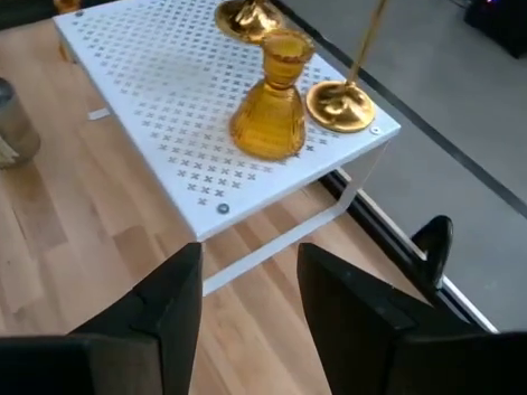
Between the white perforated rack near (x=173, y=74) and the image centre, which has the smaller pixel x-coordinate, the centre or the object?
Answer:
the object
In which direction, right or left, would the white perforated rack near (x=173, y=74) travel across the frame if it were taken away from the middle?
Answer:
left
